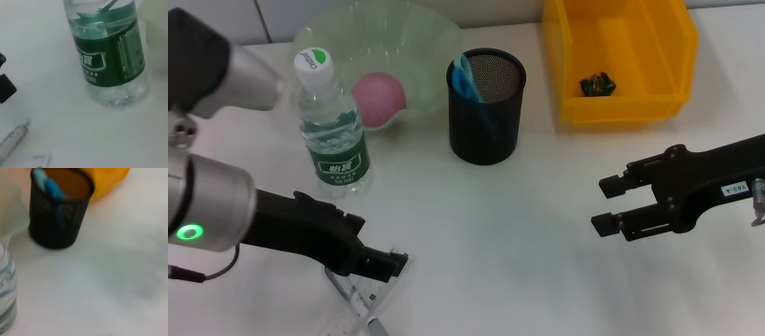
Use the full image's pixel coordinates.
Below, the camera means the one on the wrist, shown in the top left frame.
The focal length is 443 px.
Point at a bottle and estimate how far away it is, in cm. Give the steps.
Location: (106, 48)
Edges: (68, 20), (135, 6)
Size in pixels = √((135 - 68)² + (20 - 6)²) = 68 px
Physical size ≈ 5.8 cm
Depth = focal length · physical size / size in pixels = 443 · 5.8 / 68 = 37.8 cm
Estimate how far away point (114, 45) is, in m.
0.383
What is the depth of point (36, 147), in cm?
42.0
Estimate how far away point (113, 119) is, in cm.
42.0
